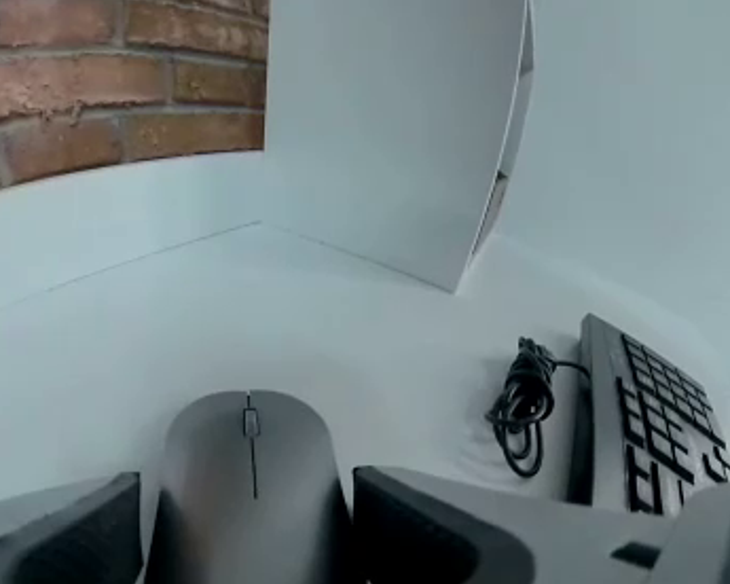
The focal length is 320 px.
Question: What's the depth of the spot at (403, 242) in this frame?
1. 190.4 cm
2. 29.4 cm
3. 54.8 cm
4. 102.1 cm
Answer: 2

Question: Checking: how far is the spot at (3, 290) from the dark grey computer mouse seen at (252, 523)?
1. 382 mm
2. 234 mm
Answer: 2

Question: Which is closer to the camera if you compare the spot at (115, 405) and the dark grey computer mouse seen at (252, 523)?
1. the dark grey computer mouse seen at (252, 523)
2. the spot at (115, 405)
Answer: 1

